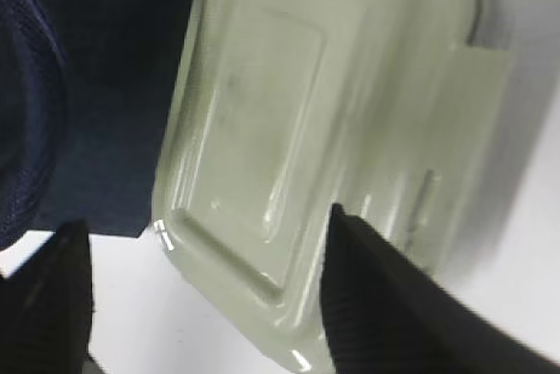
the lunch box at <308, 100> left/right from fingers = Right: 30 millimeters
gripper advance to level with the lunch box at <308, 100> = 59 millimeters
